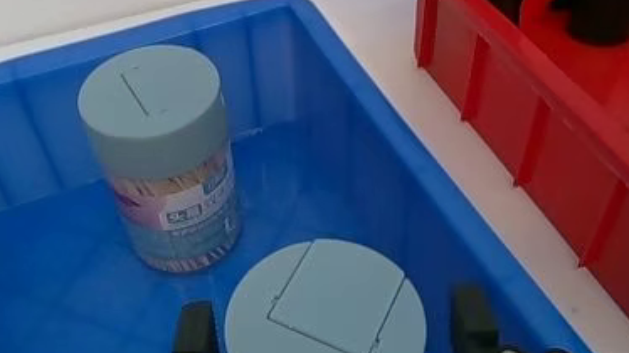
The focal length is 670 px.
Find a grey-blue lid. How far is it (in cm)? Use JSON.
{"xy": [152, 101], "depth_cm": 22.0}
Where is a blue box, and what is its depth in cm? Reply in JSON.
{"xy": [5, 298], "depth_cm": 25.6}
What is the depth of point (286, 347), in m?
0.154
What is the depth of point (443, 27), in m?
0.332
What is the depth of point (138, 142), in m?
0.209
